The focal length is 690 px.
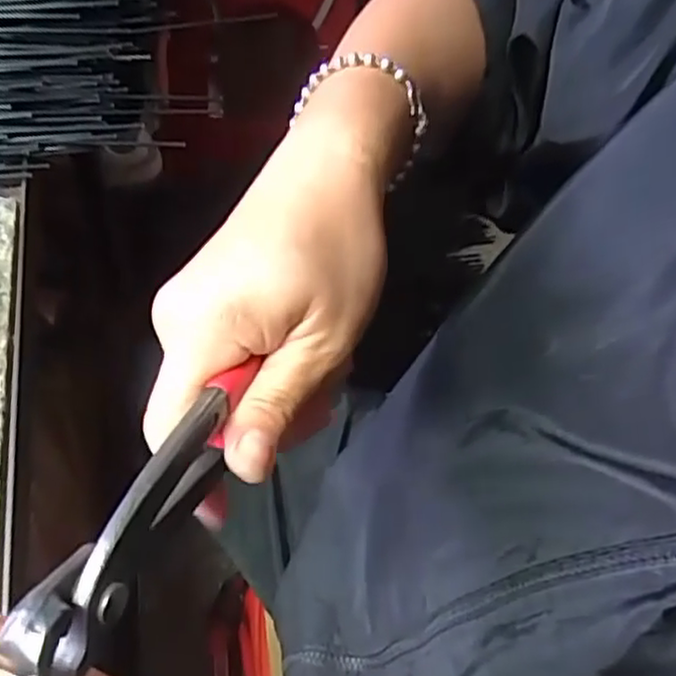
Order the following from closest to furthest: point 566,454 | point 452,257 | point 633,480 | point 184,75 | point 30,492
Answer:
1. point 633,480
2. point 566,454
3. point 30,492
4. point 184,75
5. point 452,257

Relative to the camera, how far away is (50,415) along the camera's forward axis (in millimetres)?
1027

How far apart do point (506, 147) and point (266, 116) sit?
1225 millimetres

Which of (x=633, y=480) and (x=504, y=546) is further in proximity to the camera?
(x=504, y=546)

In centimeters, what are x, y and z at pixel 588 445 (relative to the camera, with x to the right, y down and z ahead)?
(8.8, 3.9, 25.9)

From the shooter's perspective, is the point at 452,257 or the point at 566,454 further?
the point at 452,257

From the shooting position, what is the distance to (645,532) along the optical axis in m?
0.220

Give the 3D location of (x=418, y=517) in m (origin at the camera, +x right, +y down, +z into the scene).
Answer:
(0.037, 0.086, 0.335)

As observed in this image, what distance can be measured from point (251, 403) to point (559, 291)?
137mm

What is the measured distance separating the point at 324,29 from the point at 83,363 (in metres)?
0.739

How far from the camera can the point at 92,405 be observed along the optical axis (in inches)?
41.64

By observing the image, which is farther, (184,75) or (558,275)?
(184,75)

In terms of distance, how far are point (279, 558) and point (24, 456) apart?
69.1 centimetres

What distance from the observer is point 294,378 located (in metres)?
0.215

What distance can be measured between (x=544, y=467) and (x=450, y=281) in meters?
1.194

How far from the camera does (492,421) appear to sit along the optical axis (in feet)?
0.966

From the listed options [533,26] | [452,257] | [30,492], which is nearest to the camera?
[533,26]

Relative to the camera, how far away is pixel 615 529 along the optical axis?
22.9 cm

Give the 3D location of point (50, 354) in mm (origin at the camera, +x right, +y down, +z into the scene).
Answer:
(-444, 25, 1020)

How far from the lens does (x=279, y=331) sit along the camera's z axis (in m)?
0.215

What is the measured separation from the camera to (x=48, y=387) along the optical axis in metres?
1.023

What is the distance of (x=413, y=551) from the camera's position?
339 millimetres

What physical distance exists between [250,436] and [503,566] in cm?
12.0
